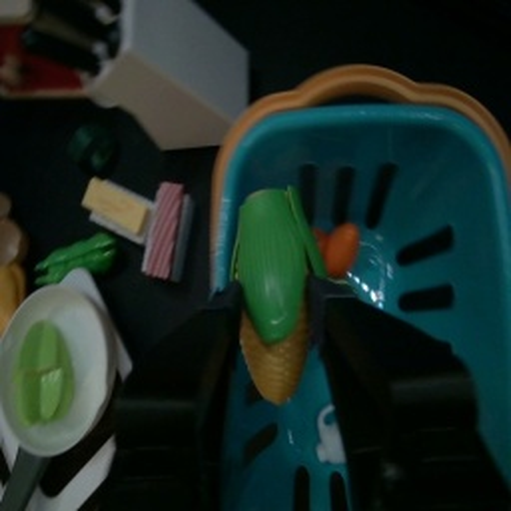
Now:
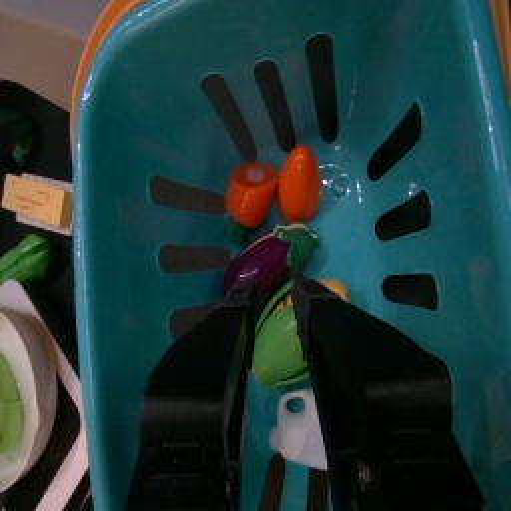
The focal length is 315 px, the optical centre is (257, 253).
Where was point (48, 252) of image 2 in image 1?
[114, 253]
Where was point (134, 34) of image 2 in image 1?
[277, 127]
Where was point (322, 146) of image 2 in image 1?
[362, 229]
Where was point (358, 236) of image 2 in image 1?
[383, 304]
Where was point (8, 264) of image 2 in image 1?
[78, 254]
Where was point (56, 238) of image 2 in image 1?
[124, 244]
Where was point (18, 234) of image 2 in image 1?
[81, 229]
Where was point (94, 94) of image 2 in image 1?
[241, 157]
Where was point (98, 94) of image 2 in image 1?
[243, 158]
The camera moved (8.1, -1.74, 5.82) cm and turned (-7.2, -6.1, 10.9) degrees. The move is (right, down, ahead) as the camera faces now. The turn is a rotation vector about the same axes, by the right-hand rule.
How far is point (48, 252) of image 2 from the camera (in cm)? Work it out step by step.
Same point in image 1: (114, 253)
Lens distortion: small
Corrected for the turn = (114, 253) rotated by (7.2, 6.1, -10.9) degrees = (151, 237)
Parallax in x = 151 - 48 = 103 px
Pixels from centre = 151 - 257 = -106 px
Depth = (focal length × move right - pixels from centre × move ahead) / parallax = (315 × 8.1 - (-106) × 5.82) / 103 = (2551.5 - (-616.92)) / 103 = 3168.42 / 103 = 30.8 cm
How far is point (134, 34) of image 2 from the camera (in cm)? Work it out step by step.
Same point in image 1: (277, 127)
Lens distortion: small, but non-square pixels can throw off triangulation
Depth ≈ 15.1 cm
